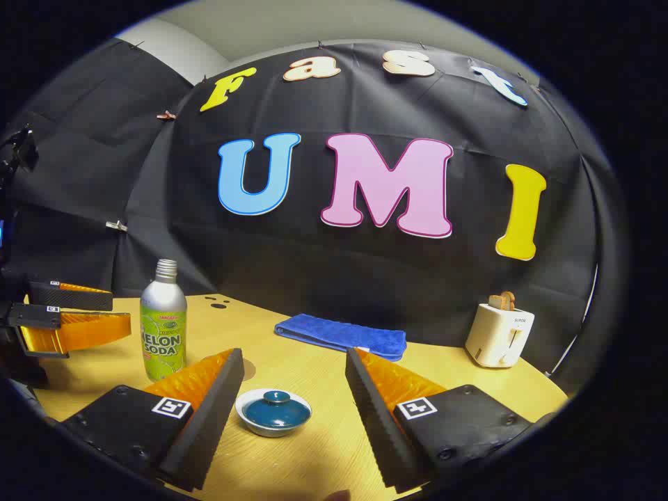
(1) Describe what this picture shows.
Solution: A gripper with orange and black fingers reaches over a light wooden table holding a bottle, a lidded dish, a blue cloth and a white toaster, with colourful letters on a black backdrop behind.
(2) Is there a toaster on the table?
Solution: Yes, a white one.
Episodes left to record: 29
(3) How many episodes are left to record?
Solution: There are 29 episodes left to record.
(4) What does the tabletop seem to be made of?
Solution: The tabletop seems to be made of light-coloured wood.
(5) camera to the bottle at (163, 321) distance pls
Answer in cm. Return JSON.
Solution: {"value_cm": 19.2}
